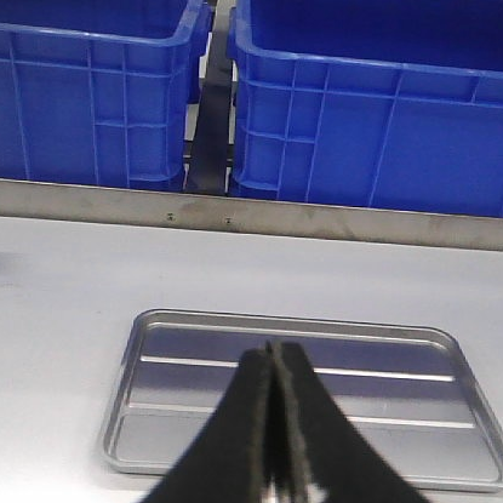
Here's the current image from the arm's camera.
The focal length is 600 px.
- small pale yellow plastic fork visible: no
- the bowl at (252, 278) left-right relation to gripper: bowl not found
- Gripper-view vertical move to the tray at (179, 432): down
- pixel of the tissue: can't see any tissue
